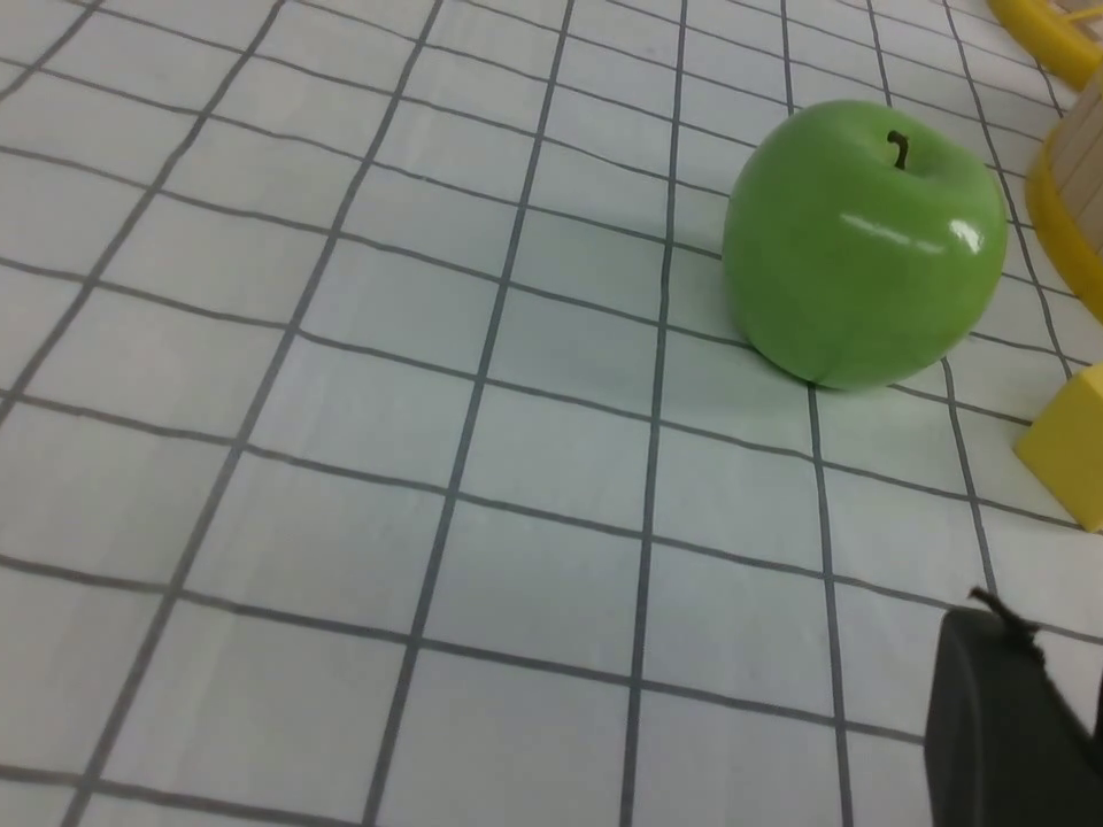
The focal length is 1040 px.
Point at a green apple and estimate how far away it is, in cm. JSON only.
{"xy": [863, 231], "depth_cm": 26.4}
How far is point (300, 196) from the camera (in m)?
0.296
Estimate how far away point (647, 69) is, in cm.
41.0
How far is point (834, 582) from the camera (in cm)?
25.9
